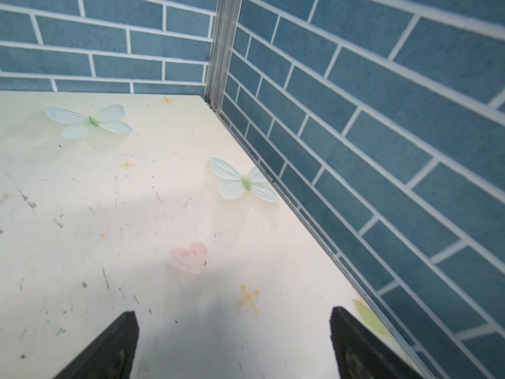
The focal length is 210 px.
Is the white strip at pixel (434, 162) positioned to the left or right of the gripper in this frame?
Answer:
I'd say right.
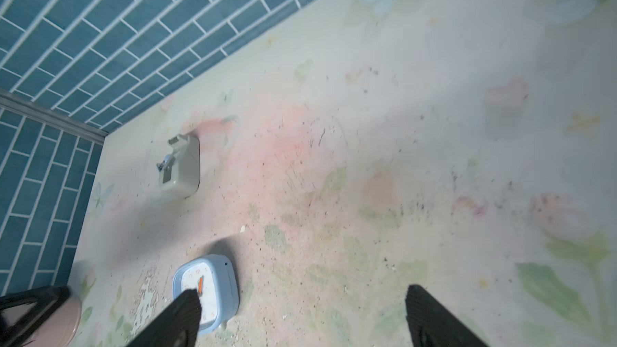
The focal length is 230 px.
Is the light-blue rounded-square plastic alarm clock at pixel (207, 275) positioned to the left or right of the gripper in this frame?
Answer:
I'd say left.
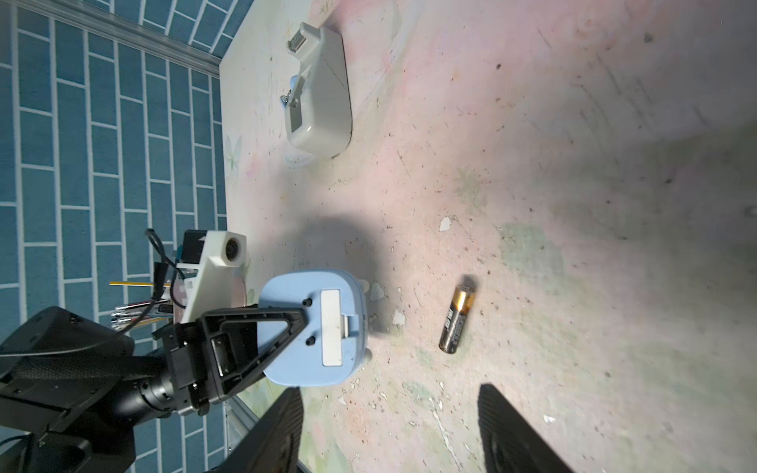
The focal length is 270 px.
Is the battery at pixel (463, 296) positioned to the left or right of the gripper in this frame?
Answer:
I'd say right.
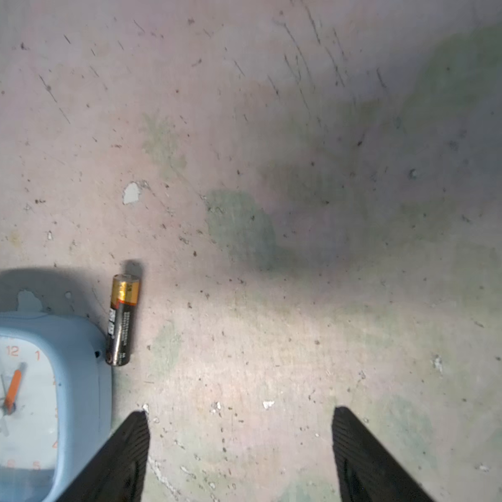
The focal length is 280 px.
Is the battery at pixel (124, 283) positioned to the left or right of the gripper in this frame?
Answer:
I'd say left.
